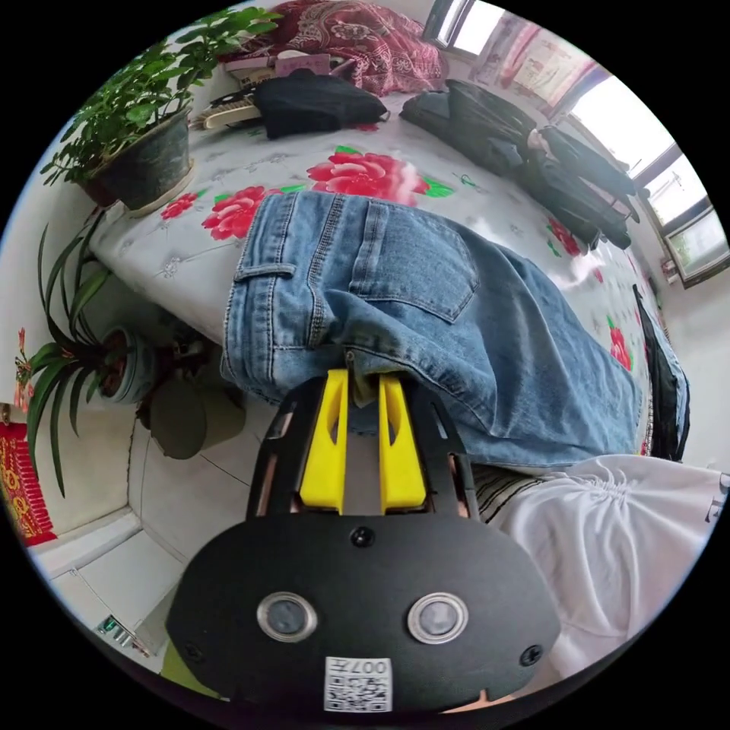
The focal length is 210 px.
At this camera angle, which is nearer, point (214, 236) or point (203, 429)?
point (214, 236)

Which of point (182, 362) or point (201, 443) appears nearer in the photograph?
point (201, 443)

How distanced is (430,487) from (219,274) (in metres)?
0.25

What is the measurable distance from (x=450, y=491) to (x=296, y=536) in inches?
1.95

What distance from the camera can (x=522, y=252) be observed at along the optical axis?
0.26 meters

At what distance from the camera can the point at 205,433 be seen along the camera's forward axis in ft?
1.55

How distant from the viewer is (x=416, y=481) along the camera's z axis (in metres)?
0.07

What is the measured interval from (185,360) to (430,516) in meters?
0.98

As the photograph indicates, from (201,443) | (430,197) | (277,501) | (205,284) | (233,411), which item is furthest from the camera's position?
(233,411)

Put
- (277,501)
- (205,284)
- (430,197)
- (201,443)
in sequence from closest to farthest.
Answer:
(277,501) < (205,284) < (430,197) < (201,443)

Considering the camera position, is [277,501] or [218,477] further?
[218,477]

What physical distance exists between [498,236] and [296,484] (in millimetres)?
382

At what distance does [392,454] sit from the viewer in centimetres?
7.5

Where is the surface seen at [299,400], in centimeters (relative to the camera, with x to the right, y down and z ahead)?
(-3.1, 1.3, 9.5)

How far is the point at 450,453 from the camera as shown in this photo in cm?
7.5

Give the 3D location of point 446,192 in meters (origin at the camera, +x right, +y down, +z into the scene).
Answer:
(0.124, -0.280, 0.254)

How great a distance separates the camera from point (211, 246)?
18.2 cm

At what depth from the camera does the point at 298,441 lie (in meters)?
0.08

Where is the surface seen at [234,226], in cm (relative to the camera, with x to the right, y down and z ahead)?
(-15.9, -17.2, 19.1)

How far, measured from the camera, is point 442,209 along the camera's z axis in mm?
244

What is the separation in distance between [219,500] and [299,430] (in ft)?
3.28

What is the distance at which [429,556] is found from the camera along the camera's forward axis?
0.04 meters

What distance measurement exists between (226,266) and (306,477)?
0.23 m
